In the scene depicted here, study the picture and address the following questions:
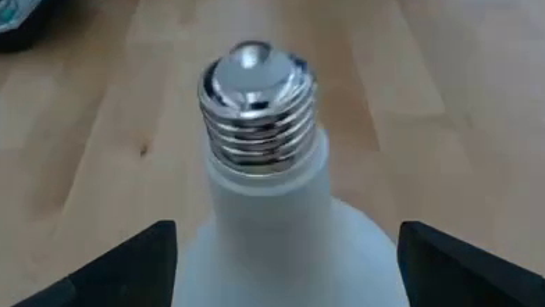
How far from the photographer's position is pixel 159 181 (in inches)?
9.61

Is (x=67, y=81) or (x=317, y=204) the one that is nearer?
(x=317, y=204)

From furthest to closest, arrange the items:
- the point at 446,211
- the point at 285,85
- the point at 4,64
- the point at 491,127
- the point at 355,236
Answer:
1. the point at 4,64
2. the point at 491,127
3. the point at 446,211
4. the point at 355,236
5. the point at 285,85

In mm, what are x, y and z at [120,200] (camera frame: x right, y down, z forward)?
(-80, 25, 236)

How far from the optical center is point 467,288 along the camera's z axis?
8.1cm

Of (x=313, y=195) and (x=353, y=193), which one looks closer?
(x=313, y=195)

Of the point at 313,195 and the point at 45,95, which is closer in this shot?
the point at 313,195

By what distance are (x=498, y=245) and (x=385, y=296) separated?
8.6 cm

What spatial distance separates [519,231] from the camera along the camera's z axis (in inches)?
8.16

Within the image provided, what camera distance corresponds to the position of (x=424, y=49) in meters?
0.312

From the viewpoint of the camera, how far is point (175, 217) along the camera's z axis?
22.6 cm

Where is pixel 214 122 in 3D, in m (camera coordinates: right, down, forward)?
(-0.012, -0.006, 0.095)

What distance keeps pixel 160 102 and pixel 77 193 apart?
3.23 inches

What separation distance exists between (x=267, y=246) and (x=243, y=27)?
0.267m

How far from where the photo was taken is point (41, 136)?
0.914 ft

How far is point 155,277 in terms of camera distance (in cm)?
8.7

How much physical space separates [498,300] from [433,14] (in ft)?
1.004

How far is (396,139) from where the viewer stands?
25.3 cm

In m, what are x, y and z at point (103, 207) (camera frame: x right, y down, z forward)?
(-0.088, 0.028, 0.234)

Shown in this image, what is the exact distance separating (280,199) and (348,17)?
0.902 feet

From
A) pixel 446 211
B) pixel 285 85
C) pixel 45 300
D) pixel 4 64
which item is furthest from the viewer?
pixel 4 64

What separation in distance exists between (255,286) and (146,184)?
5.44 inches

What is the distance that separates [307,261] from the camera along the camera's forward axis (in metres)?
0.120
